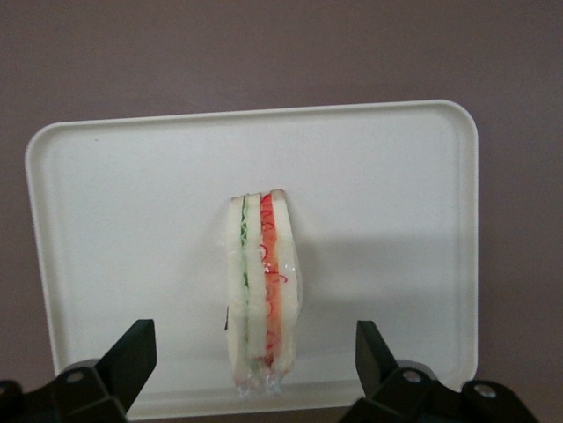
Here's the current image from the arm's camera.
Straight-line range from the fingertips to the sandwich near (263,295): 7.0cm.
